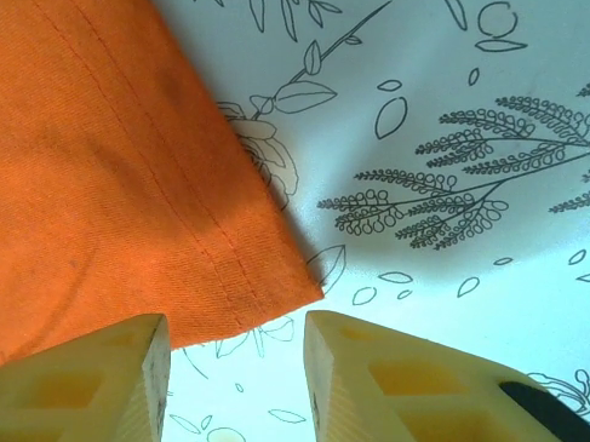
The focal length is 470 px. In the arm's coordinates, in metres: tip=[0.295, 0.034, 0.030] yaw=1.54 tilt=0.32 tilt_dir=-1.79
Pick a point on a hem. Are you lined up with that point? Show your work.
Hem: pixel (252, 276)
Where the gripper would land: (261, 276)
Gap right in the picture ~ -0.002 m
Gap up in the picture ~ -0.001 m
Picture right, in the arm's axes = (cos(yaw), sin(yaw)) = (cos(1.54), sin(1.54)) = (0.031, 1.000)
Picture up, in the arm's axes = (-sin(yaw), cos(yaw)) = (-1.000, 0.031)
Move = gap right * picture right + gap up * picture up = -0.002 * (0.031, 1.000) + (-0.001) * (-1.000, 0.031) = (0.001, -0.002) m
Target = tip + move = (0.295, 0.034) + (0.001, -0.002) = (0.296, 0.032) m
Distance to move = sqrt(0.001**2 + (-0.002)**2) = 0.002 m
Lined up (within 0.02 m)? 0.002 < 0.02, so yes
